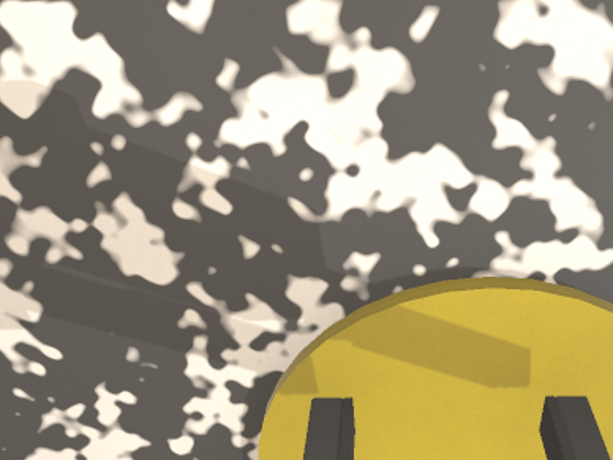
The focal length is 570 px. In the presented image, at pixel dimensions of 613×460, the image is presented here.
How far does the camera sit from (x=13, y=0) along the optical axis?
0.09 m

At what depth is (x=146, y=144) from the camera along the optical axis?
0.10 metres

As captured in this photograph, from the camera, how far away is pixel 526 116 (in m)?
0.09

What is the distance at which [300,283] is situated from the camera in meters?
0.11

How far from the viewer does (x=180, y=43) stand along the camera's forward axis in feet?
0.30

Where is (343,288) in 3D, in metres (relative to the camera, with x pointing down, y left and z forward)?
(0.011, -0.007, 0.110)

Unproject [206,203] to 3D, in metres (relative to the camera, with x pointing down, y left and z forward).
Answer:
(-0.005, 0.017, 0.104)

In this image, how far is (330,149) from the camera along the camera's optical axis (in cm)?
9.7

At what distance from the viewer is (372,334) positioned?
0.11 meters

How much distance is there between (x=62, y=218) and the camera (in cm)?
10.9
